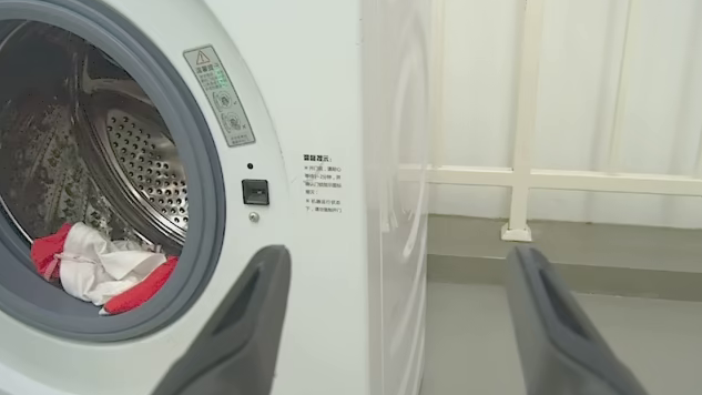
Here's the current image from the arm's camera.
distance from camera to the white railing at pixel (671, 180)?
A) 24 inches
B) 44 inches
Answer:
B) 44 inches
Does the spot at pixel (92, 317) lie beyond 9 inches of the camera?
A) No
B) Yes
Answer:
B) Yes
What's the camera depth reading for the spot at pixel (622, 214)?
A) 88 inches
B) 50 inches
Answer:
B) 50 inches
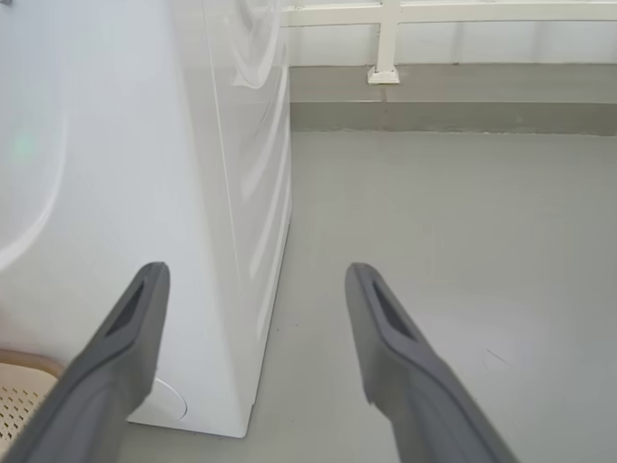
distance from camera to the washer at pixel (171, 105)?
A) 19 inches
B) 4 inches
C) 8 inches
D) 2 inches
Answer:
C) 8 inches
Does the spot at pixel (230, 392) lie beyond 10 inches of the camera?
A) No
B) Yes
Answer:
B) Yes
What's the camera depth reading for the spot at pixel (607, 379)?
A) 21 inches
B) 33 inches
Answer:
A) 21 inches
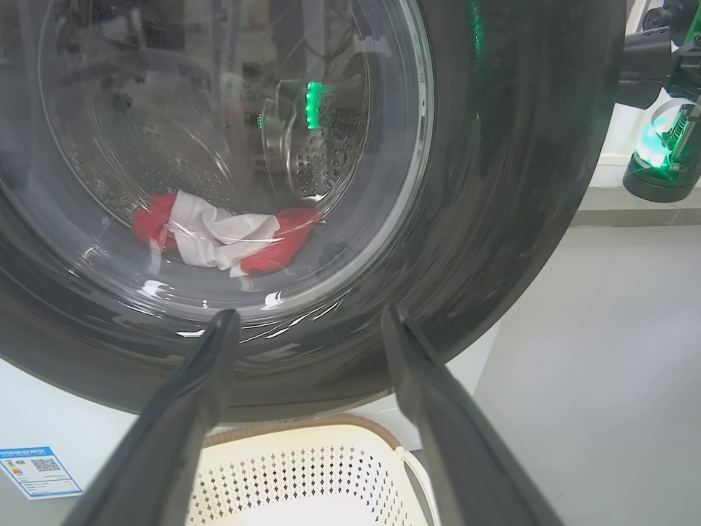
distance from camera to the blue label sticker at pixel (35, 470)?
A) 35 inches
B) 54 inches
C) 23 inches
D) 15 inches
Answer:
D) 15 inches
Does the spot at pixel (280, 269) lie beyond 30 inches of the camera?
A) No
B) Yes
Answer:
A) No
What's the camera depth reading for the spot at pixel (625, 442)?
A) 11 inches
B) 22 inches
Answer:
B) 22 inches
